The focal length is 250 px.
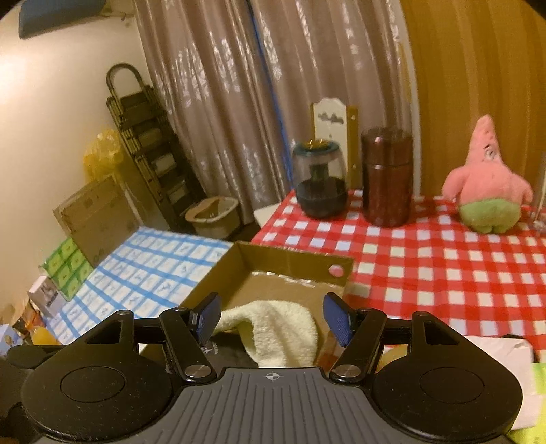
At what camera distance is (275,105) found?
4.757 ft

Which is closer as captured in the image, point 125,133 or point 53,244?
point 53,244

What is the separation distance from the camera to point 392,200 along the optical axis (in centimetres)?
46.9

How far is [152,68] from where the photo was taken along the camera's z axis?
5.420 ft

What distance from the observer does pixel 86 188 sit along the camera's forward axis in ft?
4.044

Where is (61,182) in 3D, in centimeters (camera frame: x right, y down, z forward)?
(-143.4, -35.7, 126.8)

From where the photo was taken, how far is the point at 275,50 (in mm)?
1208

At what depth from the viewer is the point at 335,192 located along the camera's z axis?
1.775 feet

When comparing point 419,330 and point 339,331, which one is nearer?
point 419,330

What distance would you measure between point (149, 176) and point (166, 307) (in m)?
1.363

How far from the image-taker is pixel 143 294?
0.917 meters

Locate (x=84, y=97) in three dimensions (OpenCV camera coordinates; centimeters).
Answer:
(-139.9, -102.7, 129.2)

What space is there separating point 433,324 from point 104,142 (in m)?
1.943

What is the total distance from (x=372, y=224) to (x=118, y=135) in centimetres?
181.2

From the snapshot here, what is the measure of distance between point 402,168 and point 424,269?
0.638 feet

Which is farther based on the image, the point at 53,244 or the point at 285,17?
the point at 53,244

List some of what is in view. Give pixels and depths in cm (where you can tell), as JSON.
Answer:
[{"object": "dark glass jar", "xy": [319, 181]}, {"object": "towel", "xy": [279, 328], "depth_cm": 26.7}, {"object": "pink plush star", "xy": [484, 181], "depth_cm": 35.0}, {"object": "box", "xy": [290, 263], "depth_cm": 42.3}, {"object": "brown canister", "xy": [387, 177], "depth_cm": 44.8}]

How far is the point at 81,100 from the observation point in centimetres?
128.3
